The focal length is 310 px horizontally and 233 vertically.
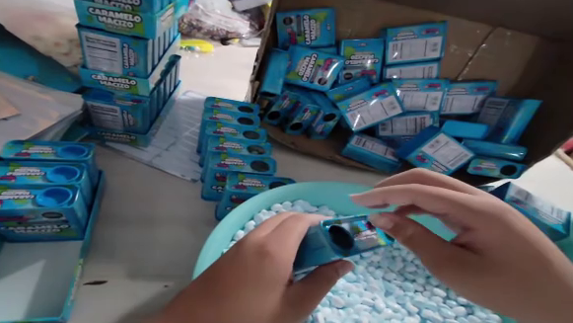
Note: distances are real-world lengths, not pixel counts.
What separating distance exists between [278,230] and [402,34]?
0.526 meters

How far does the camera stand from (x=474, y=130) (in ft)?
1.929

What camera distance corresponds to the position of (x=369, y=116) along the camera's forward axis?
1.821 feet

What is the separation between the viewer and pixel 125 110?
0.400 metres

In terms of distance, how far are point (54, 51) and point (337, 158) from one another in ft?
1.582

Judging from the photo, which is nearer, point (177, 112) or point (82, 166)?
point (82, 166)

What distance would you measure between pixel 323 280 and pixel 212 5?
79.6 cm

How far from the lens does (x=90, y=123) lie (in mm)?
425

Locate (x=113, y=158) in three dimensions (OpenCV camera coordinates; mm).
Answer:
(-255, -5, 439)

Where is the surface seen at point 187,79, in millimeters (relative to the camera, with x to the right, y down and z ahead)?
(-236, -255, 721)

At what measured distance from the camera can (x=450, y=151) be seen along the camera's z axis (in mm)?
530

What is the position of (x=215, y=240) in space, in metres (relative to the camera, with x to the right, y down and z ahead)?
(-0.062, 0.092, 0.267)

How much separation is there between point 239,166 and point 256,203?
3.04 inches

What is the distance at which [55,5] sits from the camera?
456mm

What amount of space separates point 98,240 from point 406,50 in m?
0.609

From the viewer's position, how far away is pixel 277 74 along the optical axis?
0.477 metres

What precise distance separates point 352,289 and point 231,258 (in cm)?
16.7

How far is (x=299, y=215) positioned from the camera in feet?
0.769

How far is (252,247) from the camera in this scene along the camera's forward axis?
0.201 m
